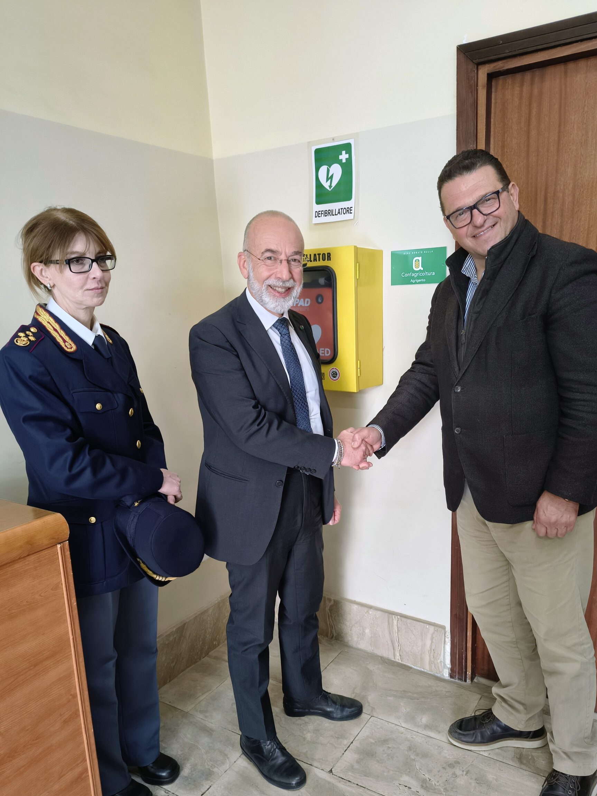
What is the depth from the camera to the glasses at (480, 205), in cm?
150.0
